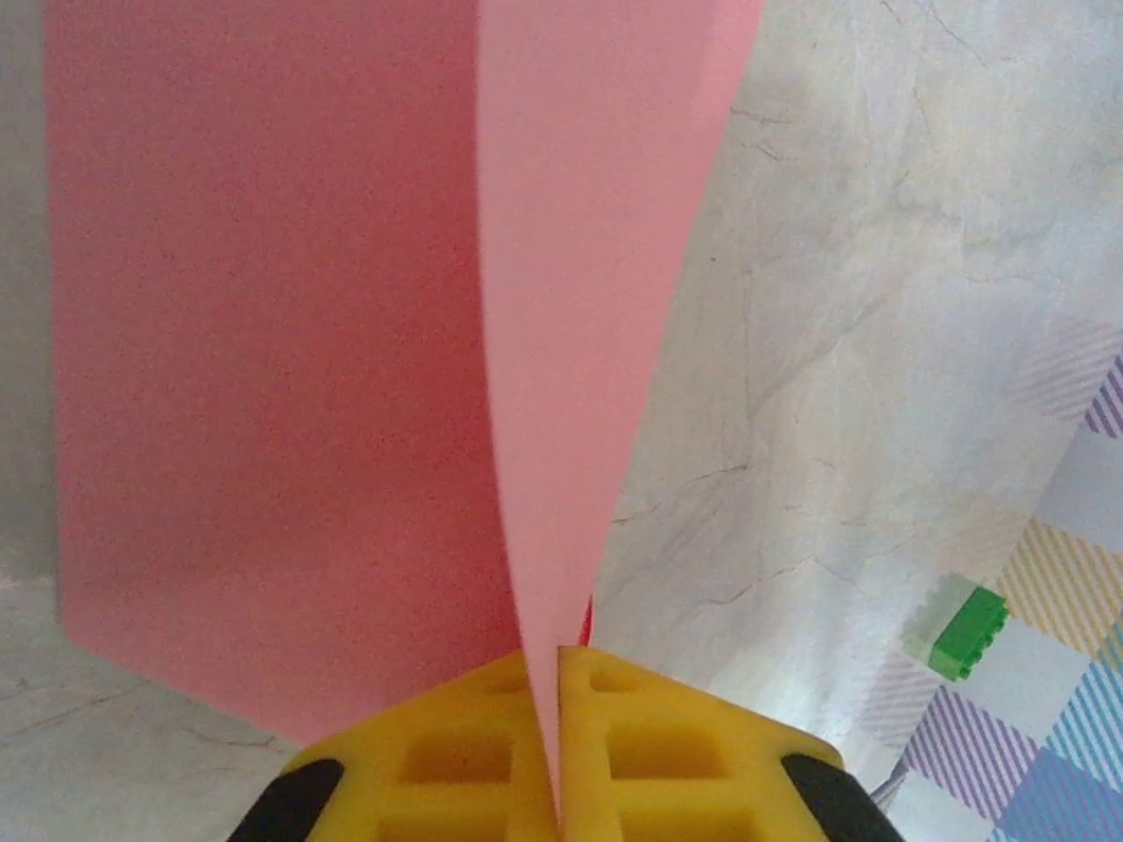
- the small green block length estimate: 6.9 centimeters
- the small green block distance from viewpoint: 47.4 centimeters
